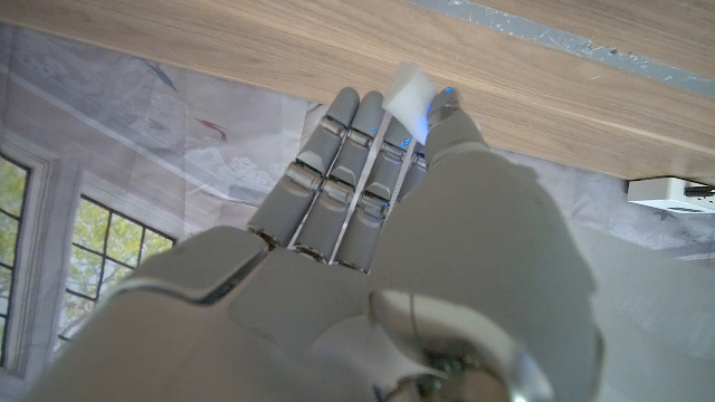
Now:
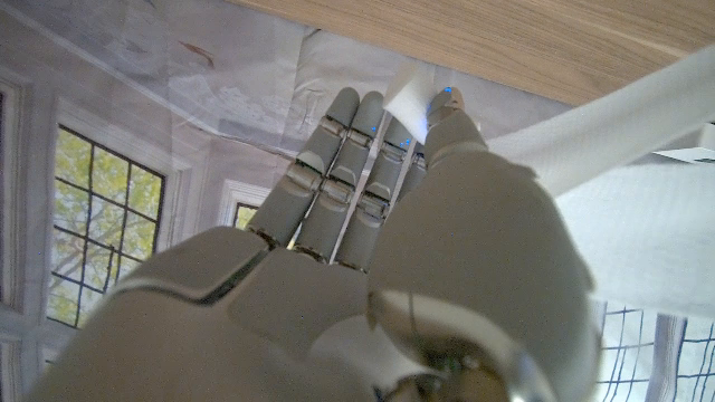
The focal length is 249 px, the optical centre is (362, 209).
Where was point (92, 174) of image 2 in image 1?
[107, 239]
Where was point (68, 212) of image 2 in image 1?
[81, 276]
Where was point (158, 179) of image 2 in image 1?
[169, 242]
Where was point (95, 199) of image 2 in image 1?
[108, 262]
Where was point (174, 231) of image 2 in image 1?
hidden
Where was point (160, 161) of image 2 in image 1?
[172, 225]
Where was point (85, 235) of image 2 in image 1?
[95, 297]
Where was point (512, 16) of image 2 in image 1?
[489, 101]
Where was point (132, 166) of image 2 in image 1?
[146, 231]
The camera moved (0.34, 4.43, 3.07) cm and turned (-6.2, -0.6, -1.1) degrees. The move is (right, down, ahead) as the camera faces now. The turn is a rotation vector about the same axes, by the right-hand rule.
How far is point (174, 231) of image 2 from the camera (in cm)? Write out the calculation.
In image 1: hidden, so can't triangulate
Estimated depth ≈ 40.9 cm
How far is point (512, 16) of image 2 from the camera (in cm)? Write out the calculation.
In image 1: (489, 101)
Lens distortion: small, but non-square pixels can throw off triangulation
Estimated depth ≈ 30.7 cm
